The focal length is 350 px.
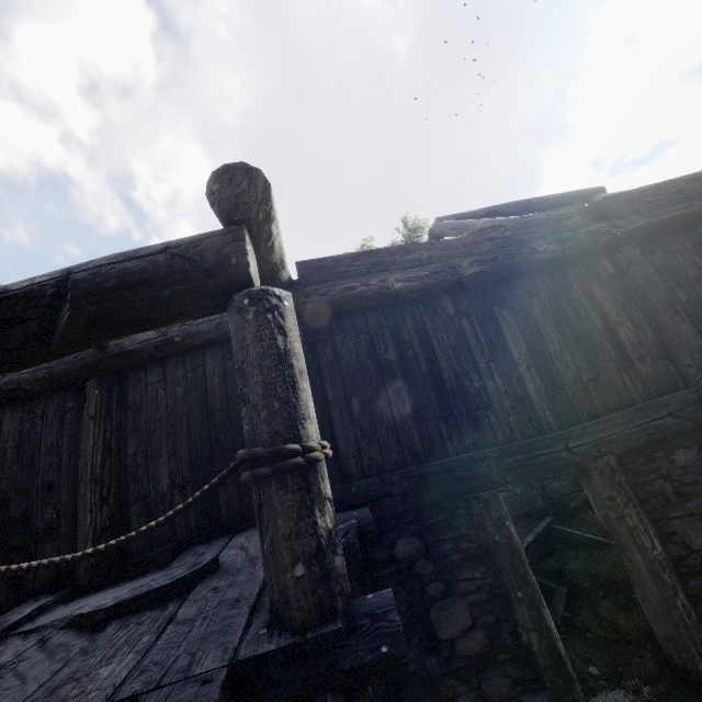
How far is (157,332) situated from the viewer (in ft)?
14.1

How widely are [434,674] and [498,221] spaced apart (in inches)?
287

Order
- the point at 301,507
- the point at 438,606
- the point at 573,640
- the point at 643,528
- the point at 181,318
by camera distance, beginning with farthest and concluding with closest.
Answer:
the point at 573,640 → the point at 643,528 → the point at 438,606 → the point at 181,318 → the point at 301,507

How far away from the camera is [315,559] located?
1707 millimetres

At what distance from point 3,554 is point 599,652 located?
6612mm

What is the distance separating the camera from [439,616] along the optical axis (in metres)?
3.51

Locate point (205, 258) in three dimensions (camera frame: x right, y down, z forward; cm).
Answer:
(-87, -56, 211)

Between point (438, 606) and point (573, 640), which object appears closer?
point (438, 606)

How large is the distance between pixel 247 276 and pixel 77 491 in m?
3.52

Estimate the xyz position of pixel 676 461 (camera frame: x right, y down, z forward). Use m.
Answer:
(3.75, 1.27, 4.05)

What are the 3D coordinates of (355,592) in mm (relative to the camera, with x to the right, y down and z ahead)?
(50, 2440, 3541)

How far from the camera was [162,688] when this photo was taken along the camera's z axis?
58.4 inches

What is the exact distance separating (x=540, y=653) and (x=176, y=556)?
377cm

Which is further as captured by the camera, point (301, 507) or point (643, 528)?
point (643, 528)

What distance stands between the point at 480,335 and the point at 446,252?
126 cm

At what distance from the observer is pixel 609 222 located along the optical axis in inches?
199

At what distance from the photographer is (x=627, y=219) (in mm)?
5051

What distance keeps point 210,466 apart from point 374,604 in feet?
9.06

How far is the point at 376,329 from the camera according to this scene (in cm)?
442

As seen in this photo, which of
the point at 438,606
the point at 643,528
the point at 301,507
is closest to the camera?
the point at 301,507

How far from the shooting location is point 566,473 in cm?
1194

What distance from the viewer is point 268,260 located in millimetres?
3162

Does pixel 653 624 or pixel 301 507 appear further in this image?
pixel 653 624
